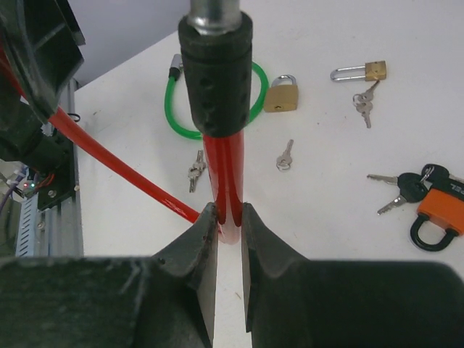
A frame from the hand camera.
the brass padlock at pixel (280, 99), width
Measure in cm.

4.6 cm

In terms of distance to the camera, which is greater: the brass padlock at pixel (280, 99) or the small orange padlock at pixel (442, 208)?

The brass padlock

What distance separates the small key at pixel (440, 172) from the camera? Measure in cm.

29.0 cm

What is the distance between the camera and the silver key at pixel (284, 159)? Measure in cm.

36.9 cm

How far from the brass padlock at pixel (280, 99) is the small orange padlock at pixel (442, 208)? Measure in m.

0.243 m

